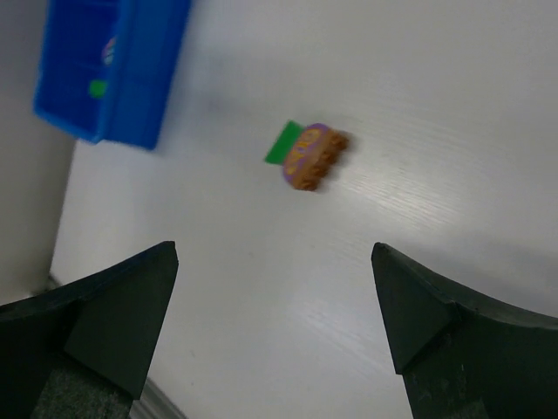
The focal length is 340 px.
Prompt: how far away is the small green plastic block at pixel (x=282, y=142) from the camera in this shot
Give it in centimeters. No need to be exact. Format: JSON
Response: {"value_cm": 33}

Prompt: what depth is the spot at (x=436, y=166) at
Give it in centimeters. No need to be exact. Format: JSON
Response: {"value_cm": 28}

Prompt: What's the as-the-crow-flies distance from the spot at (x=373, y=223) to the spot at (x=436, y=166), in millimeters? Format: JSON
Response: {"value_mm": 72}

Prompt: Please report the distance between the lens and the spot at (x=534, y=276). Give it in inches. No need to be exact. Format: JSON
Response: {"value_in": 10}

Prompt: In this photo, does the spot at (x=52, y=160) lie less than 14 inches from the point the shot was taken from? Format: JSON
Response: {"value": false}

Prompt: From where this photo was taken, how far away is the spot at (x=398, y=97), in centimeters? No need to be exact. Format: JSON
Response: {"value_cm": 30}

